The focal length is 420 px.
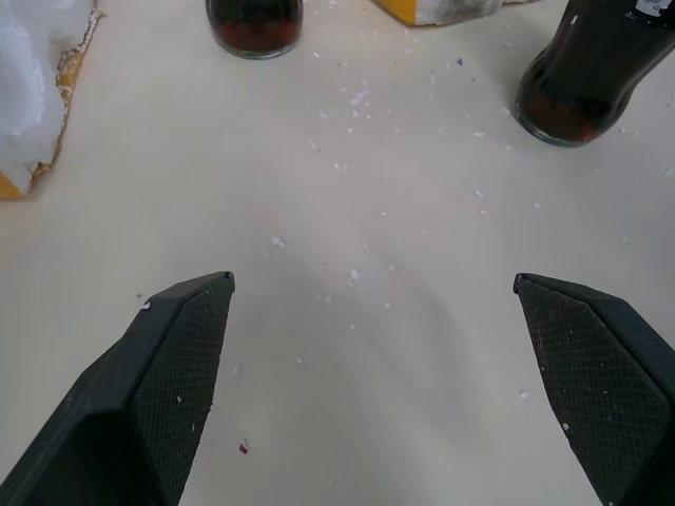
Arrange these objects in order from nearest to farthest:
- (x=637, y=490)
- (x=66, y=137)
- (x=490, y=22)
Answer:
(x=637, y=490) < (x=66, y=137) < (x=490, y=22)

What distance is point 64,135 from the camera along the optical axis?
21.4cm

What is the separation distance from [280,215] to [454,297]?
0.291 ft

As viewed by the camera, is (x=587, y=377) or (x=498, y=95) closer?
(x=587, y=377)

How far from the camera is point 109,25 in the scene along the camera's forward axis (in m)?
0.253

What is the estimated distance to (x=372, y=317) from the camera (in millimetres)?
179

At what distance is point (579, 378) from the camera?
77 mm

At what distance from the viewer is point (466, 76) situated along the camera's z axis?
25.2 centimetres

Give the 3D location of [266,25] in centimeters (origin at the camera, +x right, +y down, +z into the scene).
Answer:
(-4.2, -13.4, 24.2)

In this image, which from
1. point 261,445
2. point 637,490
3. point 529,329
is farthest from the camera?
point 261,445

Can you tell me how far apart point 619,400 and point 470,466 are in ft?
0.334

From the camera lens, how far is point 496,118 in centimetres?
23.8

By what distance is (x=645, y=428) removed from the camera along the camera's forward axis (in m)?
0.061

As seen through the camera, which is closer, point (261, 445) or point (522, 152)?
point (261, 445)

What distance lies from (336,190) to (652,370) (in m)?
0.161

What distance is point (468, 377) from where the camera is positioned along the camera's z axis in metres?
0.169

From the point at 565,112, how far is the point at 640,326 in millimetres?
182

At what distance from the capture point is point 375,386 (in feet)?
0.545

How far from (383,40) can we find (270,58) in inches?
2.86

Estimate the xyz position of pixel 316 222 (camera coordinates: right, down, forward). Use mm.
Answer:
(-10, -15, 199)

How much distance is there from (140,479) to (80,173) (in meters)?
0.189

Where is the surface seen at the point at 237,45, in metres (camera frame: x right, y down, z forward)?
(-0.060, -0.126, 0.248)

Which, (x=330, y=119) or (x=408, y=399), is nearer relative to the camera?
(x=408, y=399)
